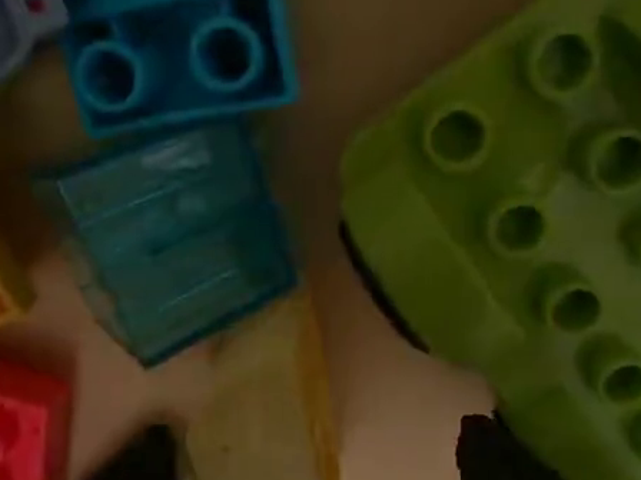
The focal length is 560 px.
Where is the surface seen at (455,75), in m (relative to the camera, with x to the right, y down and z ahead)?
(0.019, -0.023, 0.077)

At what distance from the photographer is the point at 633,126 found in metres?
0.074

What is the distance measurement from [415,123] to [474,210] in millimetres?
15

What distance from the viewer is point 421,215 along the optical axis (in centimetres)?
7.8

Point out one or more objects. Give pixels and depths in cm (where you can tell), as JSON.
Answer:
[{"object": "clear teal block", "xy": [185, 243]}, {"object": "pale yellow block", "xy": [261, 463], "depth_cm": 8.4}]

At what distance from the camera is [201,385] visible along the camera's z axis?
11.8 cm

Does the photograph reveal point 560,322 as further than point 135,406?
No

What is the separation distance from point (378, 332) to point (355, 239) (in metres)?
0.037

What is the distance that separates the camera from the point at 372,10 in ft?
0.299

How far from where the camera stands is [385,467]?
0.404 feet

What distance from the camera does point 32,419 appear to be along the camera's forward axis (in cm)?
11.1

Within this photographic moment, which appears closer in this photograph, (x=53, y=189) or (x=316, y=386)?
(x=53, y=189)

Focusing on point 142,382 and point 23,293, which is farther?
point 142,382

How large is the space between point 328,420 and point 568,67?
7.5 cm

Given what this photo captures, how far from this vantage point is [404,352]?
0.113m

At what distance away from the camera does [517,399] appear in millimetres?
90

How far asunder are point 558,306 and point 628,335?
1.1 cm

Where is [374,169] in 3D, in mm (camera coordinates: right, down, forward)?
(8, -10, 81)
